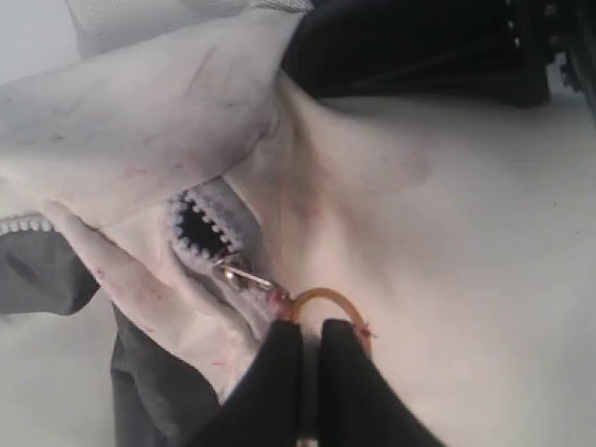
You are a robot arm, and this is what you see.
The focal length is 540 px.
> What is the depth value of pixel x=81, y=342? Tell me briefly.
23.1 centimeters from the camera.
> what is distance of pixel x=232, y=418 to the camera
Tell me briefly.
I'd estimate 7.9 centimeters.
> Could you check which is nearer to the camera, pixel x=24, y=421 or pixel x=280, y=394? Tell me briefly.
It's pixel x=280, y=394.
> i need the depth for pixel x=18, y=35
Tell me briefly.
Depth: 26.7 centimeters.
> distance from pixel x=232, y=418 to pixel x=407, y=436? Tell me briefly.
My estimate is 2.5 centimeters.
